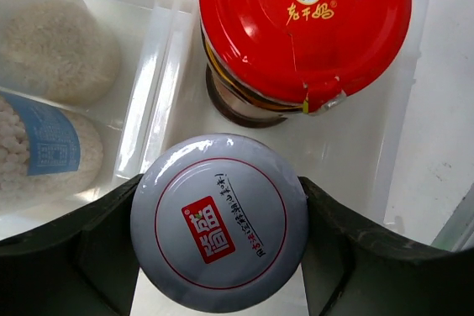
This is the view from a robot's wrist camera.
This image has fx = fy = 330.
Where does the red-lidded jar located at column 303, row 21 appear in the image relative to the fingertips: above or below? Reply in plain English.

In the image, the red-lidded jar located at column 303, row 21 is above the fingertips.

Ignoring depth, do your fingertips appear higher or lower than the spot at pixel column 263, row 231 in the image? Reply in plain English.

In the image, the fingertips appear higher than the spot at pixel column 263, row 231.

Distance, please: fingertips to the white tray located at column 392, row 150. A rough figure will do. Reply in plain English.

Distance is 0.08 meters.

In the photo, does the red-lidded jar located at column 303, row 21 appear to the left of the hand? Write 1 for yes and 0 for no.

0

